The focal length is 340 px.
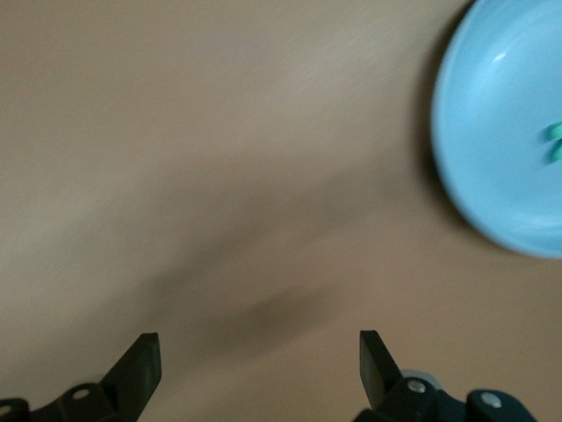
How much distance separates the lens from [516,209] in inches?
9.41

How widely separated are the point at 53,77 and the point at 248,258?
18.1cm

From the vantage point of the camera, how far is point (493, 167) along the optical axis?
0.235 m

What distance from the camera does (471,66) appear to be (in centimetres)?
22.0

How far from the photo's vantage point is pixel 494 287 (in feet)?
0.859

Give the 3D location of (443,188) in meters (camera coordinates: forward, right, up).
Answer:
(0.243, 0.115, 0.017)

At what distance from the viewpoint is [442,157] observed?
0.214 m

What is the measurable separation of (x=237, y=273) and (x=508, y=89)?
228 mm

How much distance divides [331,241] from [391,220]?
0.046 meters

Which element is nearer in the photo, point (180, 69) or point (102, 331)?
point (180, 69)

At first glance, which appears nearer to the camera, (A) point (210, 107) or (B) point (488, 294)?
(A) point (210, 107)

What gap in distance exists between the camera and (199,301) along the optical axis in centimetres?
26.1

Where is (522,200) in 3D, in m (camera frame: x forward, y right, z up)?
(0.239, 0.171, 0.009)

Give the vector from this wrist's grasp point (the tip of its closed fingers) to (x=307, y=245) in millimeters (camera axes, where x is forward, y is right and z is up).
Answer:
(88, 29, 35)

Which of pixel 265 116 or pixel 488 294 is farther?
pixel 488 294

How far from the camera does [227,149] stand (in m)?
0.236

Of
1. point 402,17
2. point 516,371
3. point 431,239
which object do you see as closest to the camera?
point 402,17

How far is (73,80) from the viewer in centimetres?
22.5

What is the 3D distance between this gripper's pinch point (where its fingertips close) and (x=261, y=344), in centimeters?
11.5

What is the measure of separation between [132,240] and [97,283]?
0.045 metres

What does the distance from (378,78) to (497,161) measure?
10.1 cm

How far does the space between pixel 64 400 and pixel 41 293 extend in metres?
0.198

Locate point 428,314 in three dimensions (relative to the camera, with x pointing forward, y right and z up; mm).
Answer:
(266, 114, -80)

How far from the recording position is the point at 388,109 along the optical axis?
0.232 m

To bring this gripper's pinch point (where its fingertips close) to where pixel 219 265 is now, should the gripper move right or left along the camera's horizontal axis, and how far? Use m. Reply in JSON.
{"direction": "left", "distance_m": 0.037}

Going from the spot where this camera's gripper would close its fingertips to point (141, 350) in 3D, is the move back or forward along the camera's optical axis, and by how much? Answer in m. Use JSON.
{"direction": "back", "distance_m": 0.033}

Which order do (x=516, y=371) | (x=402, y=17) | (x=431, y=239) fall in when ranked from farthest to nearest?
(x=516, y=371), (x=431, y=239), (x=402, y=17)
